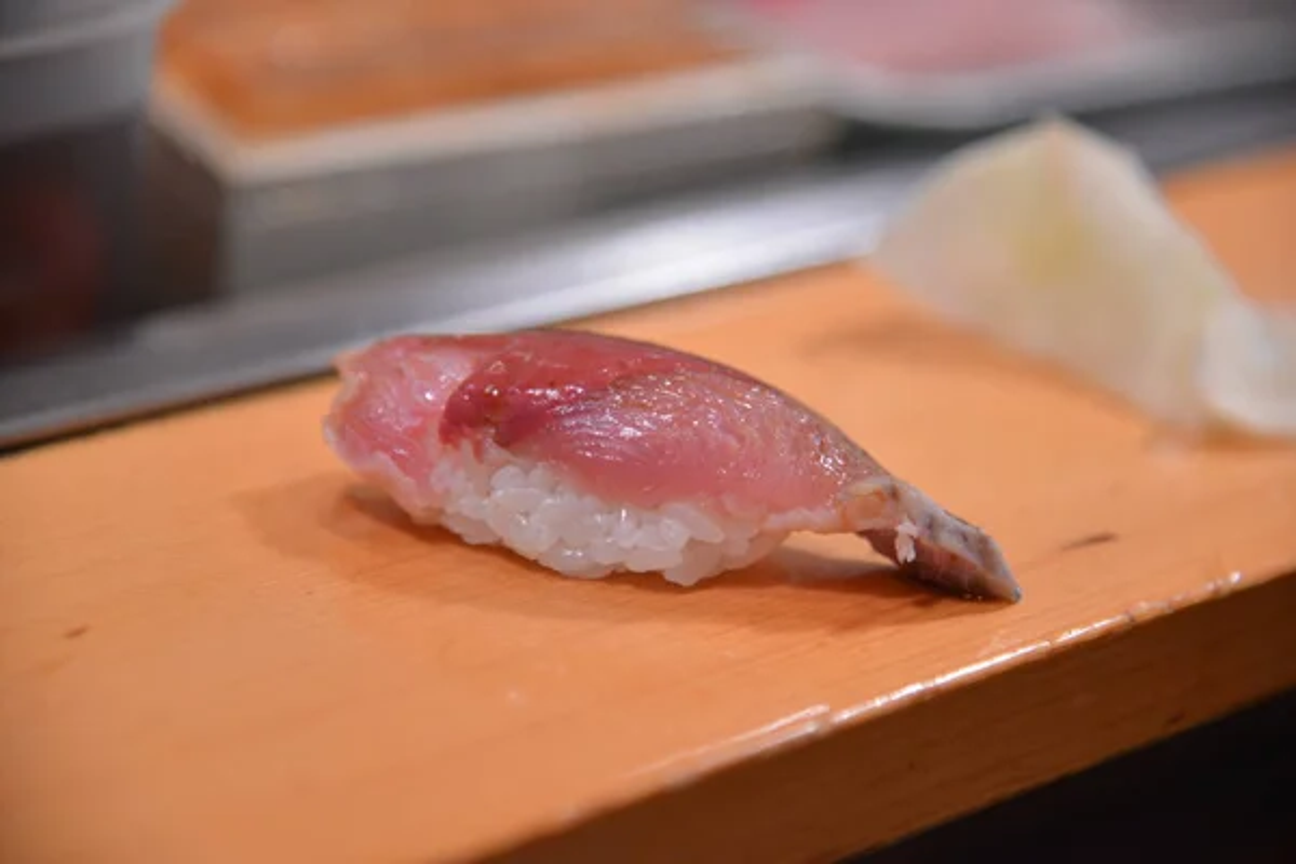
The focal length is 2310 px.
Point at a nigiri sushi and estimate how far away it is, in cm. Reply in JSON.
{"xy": [629, 461], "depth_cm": 27.2}
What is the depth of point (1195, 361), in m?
0.33
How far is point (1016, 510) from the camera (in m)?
0.30
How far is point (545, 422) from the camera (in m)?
0.28
